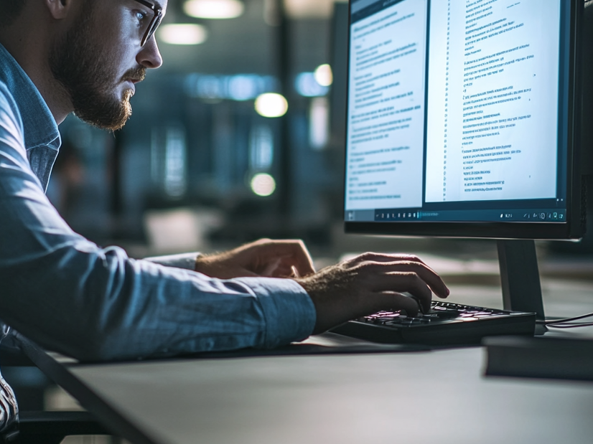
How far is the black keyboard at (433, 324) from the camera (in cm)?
100.8
